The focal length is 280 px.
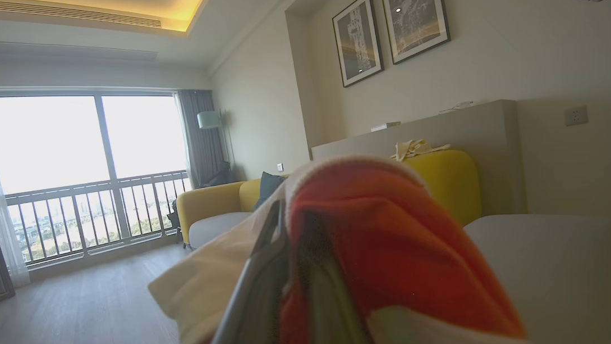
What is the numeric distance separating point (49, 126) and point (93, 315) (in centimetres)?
230.8

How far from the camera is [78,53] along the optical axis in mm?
2815

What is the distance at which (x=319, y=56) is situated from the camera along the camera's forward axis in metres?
2.562

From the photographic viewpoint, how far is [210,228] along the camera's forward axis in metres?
2.279

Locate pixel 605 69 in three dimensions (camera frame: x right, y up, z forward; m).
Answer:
(1.376, 0.469, 1.206)

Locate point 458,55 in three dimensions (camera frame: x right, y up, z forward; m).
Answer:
(0.941, 0.713, 1.687)

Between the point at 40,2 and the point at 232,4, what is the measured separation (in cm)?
160.7

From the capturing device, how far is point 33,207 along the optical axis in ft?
8.959

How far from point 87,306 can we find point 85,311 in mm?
103

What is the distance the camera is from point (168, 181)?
3.592 metres

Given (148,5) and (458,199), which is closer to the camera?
(458,199)

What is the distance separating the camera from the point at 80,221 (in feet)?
9.786

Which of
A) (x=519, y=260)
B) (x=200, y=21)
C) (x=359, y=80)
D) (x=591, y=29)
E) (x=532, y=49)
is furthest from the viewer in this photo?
(x=200, y=21)

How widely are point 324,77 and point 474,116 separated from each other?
57.47 inches

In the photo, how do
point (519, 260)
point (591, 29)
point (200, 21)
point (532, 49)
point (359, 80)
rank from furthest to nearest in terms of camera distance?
point (200, 21), point (359, 80), point (532, 49), point (591, 29), point (519, 260)

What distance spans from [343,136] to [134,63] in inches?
105.08

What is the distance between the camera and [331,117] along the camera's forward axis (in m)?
2.568

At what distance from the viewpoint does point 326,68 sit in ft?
8.300

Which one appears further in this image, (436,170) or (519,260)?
(436,170)

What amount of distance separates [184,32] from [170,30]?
0.435 ft

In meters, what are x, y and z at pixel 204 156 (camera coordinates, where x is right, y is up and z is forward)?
(-1.353, 0.207, 3.673)

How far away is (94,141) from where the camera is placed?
310.3 centimetres

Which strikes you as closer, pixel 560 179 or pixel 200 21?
pixel 560 179
